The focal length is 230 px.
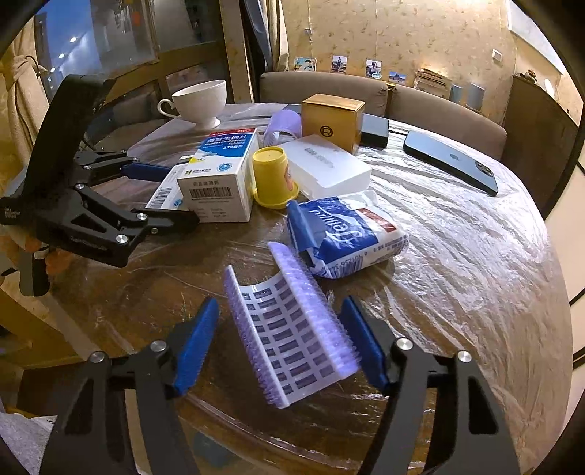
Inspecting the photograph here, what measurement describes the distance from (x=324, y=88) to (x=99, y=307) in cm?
165.8

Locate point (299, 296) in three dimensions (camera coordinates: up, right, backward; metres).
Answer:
(-0.022, 0.008, -0.098)

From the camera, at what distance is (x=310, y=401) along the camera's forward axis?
0.306 feet

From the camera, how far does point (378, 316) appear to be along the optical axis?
0.118 m

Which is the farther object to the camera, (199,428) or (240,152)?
(240,152)

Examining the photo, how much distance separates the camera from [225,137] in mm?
173

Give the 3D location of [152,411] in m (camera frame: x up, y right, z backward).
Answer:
(-0.046, -0.036, -0.042)

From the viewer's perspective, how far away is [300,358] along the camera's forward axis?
0.083 metres

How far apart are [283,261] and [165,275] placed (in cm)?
8.9

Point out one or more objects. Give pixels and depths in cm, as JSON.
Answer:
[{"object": "brown carton", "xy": [333, 117], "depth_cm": 19.3}, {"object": "blue tissue pack", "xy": [347, 234], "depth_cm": 12.1}, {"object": "white plastic case", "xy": [325, 164], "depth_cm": 17.2}, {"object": "yellow cap", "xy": [272, 175], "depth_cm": 15.6}, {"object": "broken purple half hair roller", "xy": [293, 332], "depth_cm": 9.2}, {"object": "phone", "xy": [453, 160], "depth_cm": 21.2}]

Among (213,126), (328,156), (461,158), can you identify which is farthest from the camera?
(213,126)

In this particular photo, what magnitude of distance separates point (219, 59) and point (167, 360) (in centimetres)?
195.2

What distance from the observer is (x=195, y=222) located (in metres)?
0.164

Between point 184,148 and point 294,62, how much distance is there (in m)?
1.732

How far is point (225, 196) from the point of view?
0.152 m

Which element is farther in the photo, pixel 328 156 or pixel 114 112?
pixel 114 112

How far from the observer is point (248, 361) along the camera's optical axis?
108mm

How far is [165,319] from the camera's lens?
0.410 feet
